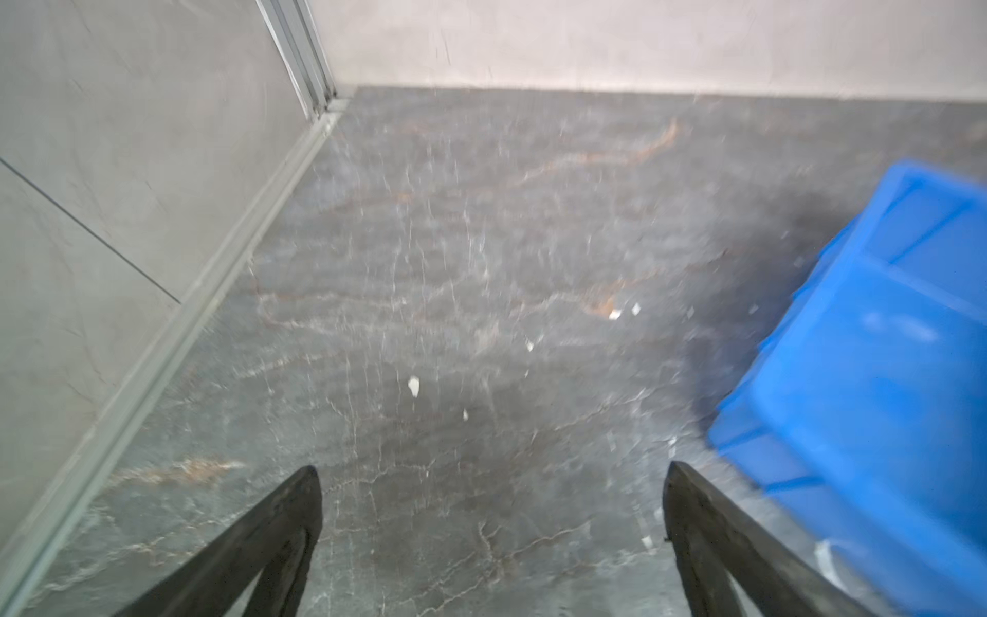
<question>the depth at the blue bin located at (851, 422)? Tell me briefly.</question>
<answer>Approximately 6.8 inches.</answer>
<question>For the next grasp on the blue bin, shift left or shift right? Tell me briefly.</question>
<answer>Looks like right.</answer>
